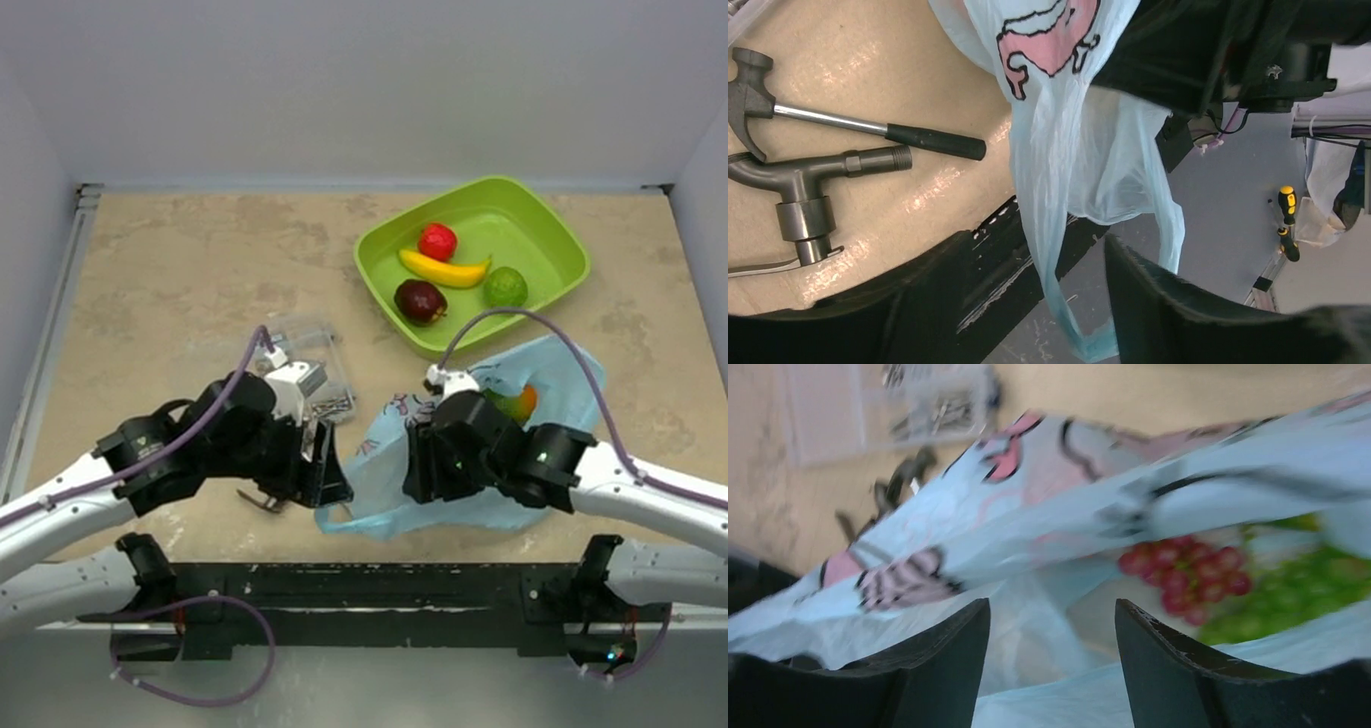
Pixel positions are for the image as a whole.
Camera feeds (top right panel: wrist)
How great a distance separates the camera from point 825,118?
21.4 cm

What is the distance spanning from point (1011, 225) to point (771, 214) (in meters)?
0.182

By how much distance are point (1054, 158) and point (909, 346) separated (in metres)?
0.083

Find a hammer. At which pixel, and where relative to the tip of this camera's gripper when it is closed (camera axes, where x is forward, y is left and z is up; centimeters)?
(843, 122), offset (7.2, 13.6, 6.7)

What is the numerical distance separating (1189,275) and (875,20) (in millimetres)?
516

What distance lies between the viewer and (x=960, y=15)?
0.823 ft

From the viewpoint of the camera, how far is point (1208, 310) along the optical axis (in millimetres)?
65

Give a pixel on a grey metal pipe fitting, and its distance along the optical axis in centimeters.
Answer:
(805, 190), 20.7 centimeters

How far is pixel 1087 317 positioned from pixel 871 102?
323 mm

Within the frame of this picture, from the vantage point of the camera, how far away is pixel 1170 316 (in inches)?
2.57

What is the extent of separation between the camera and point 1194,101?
176 mm

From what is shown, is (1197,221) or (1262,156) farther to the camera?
(1262,156)

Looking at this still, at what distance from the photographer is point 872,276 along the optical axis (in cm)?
25.8

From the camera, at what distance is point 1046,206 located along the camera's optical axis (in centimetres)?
13.5

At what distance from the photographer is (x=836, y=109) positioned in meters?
0.227

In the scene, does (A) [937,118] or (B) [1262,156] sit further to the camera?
(B) [1262,156]

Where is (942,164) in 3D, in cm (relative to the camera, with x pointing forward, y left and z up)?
(27.6, 9.5, 1.7)

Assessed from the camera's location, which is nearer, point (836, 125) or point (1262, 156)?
point (836, 125)

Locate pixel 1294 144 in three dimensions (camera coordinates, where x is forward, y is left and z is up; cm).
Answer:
(66.8, -49.8, 8.4)
